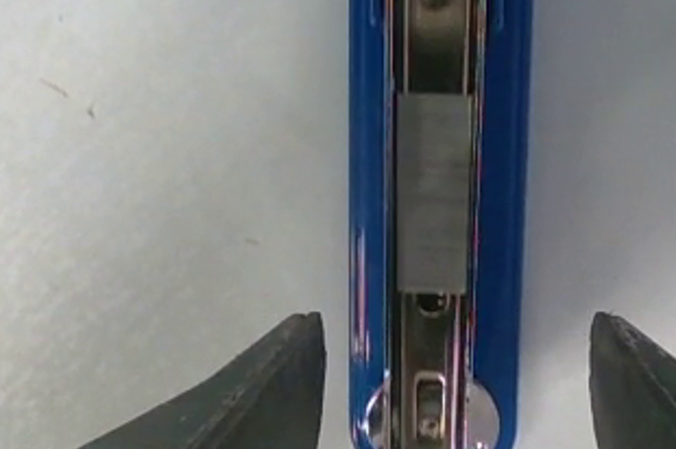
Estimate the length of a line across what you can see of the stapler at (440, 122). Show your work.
Physical size ~ 3.4 cm
Edges: (349, 122), (528, 122)
Size in the image = 528 - 349 = 179 px
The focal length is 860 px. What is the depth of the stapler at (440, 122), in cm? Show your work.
Depth = focal length * physical size / size in the image = 860 * 3.4 / 179 = 16.3 cm
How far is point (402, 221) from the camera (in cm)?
14.9
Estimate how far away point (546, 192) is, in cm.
17.4
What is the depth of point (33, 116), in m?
0.170
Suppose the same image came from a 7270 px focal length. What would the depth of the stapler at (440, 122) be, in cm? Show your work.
Depth = focal length * physical size / size in the image = 7270 * 3.4 / 179 = 138.1 cm
